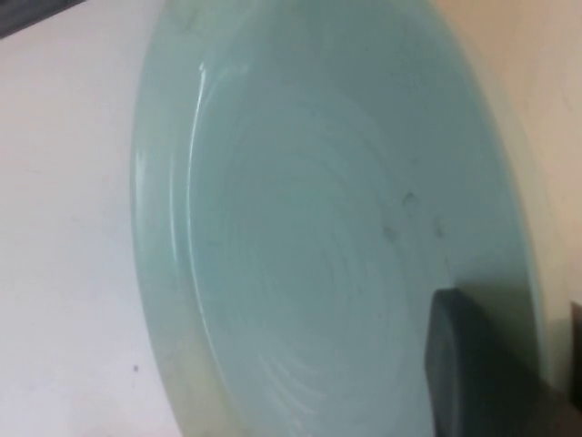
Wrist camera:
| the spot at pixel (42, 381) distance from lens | 12.5 in |
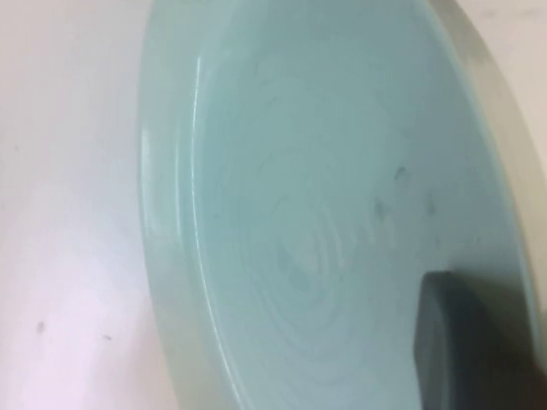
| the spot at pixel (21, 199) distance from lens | 19.9 in |
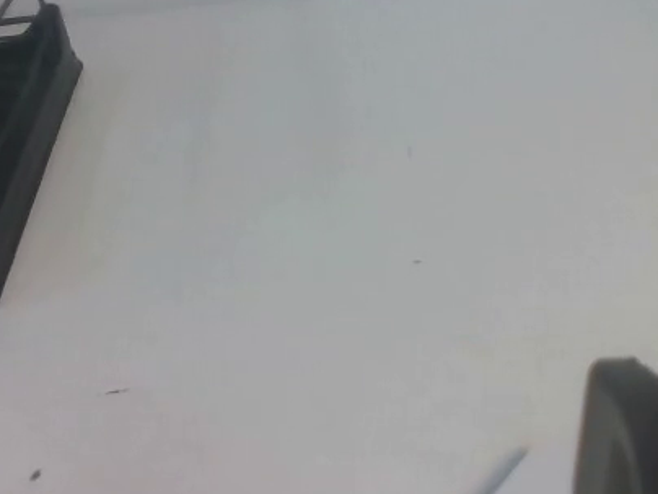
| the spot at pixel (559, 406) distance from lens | 13.8 in |
